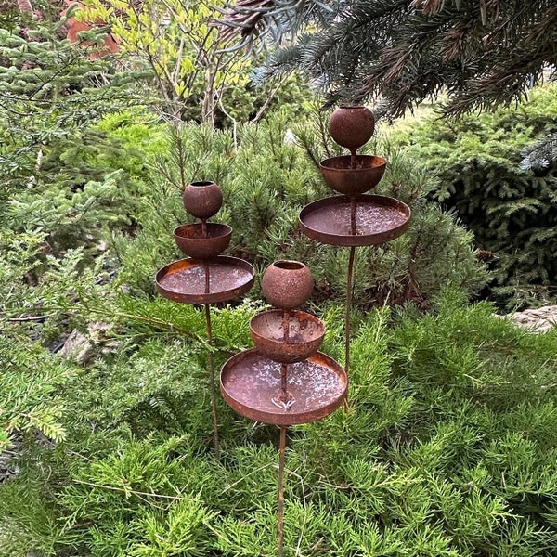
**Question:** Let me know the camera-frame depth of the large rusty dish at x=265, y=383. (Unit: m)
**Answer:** around 1.37 m

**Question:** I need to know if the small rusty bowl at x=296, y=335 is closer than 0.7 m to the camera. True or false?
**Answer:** false

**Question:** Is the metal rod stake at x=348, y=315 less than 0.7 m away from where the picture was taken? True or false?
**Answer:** false

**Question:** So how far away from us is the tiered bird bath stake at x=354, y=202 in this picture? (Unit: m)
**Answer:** around 1.57 m

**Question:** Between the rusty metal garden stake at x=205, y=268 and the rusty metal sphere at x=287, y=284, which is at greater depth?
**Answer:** the rusty metal garden stake

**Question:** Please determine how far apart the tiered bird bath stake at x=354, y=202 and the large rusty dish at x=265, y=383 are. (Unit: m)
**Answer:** around 0.41 m

